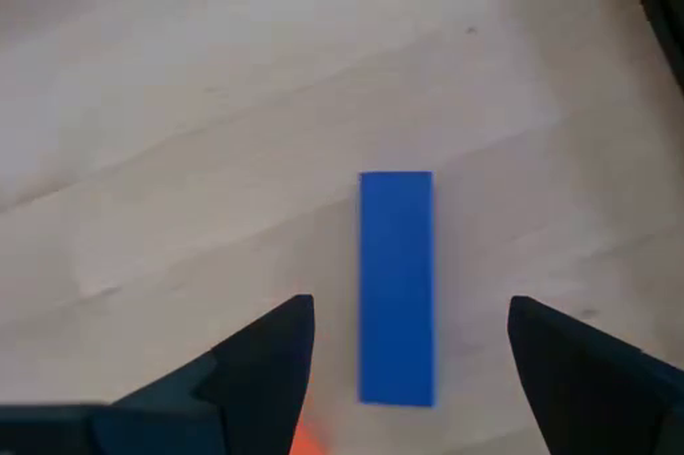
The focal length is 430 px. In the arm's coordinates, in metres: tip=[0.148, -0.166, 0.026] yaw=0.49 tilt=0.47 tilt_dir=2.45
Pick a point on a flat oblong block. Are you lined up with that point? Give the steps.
Flat oblong block: pixel (397, 288)
Spot straight below the gripper: (423, 304)
Gap right in the picture ≈ -0.008 m
Gap up in the picture ≈ 0.004 m
Picture right, in the arm's axes = (cos(yaw), sin(yaw)) = (cos(0.49), sin(0.49)) = (0.882, 0.471)
Picture up, in the arm's axes = (-sin(yaw), cos(yaw)) = (-0.471, 0.882)
Move = gap right × picture right + gap up × picture up = -0.008 × (0.882, 0.471) + 0.004 × (-0.471, 0.882) = (-0.009, 0.000) m
Goal = tip + move = (0.148, -0.166) + (-0.009, 0.000) = (0.139, -0.166) m
Distance to move = √((-0.009)² + 0.000²) = 0.009 m
Lined up (within 0.02 m)? 0.009 < 0.02, so yes
